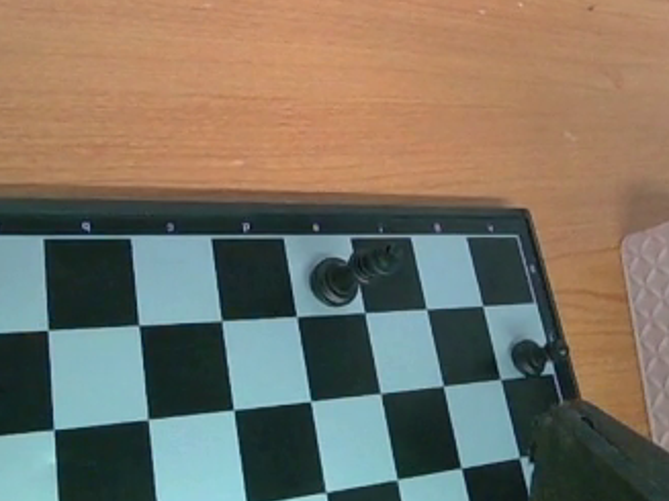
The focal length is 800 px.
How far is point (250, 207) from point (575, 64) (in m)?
0.263

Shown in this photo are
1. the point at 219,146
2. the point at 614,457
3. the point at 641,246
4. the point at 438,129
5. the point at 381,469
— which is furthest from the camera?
the point at 641,246

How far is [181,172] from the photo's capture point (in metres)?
0.321

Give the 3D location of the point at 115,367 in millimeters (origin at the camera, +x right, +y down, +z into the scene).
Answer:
(-73, 39, 266)

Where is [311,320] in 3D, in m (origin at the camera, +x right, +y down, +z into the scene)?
(-0.009, 0.026, 0.313)

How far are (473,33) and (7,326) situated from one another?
0.302 meters

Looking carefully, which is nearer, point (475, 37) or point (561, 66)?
point (475, 37)

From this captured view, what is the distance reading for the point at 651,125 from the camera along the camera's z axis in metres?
0.504

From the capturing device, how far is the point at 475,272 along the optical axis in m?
0.366

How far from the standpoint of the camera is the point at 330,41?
387mm

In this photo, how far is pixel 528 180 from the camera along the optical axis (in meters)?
0.430

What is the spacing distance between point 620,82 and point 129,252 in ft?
1.143

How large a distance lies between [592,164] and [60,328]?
1.038 ft

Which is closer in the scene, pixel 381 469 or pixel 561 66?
pixel 381 469

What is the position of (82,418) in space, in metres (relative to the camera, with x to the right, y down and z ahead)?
(-0.081, 0.054, 0.256)

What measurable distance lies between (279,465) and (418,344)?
3.19 inches

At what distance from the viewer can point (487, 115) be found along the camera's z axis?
42.9cm

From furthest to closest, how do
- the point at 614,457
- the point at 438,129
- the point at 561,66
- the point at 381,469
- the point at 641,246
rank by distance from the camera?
the point at 561,66
the point at 641,246
the point at 438,129
the point at 381,469
the point at 614,457

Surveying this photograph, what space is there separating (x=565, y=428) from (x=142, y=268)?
20.9 cm

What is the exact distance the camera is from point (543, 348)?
35.6cm

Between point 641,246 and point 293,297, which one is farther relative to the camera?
point 641,246

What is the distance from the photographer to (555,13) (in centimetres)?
49.1

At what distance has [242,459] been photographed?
28.1cm
